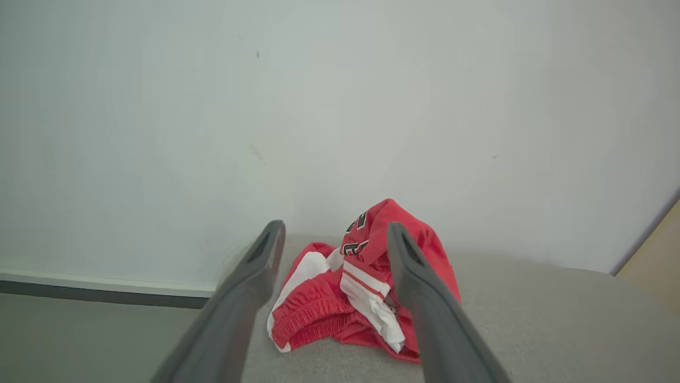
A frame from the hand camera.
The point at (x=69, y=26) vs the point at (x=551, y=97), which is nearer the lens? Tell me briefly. The nearer one is the point at (x=69, y=26).
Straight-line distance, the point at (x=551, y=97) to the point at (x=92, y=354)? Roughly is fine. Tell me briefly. approx 1084 mm
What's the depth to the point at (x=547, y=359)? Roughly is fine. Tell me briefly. The point at (x=547, y=359) sits about 289 mm away.
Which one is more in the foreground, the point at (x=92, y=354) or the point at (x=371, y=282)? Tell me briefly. The point at (x=371, y=282), it seems.
